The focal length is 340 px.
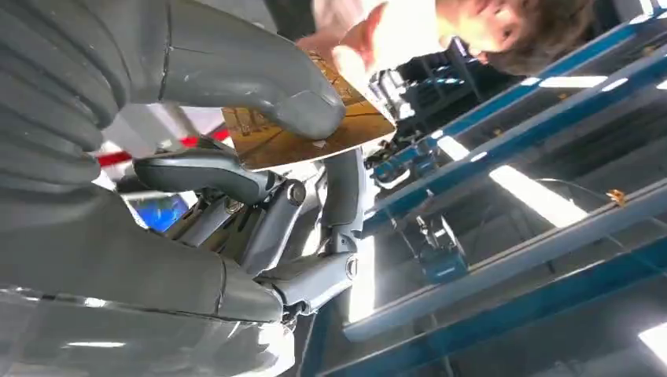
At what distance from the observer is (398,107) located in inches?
84.22
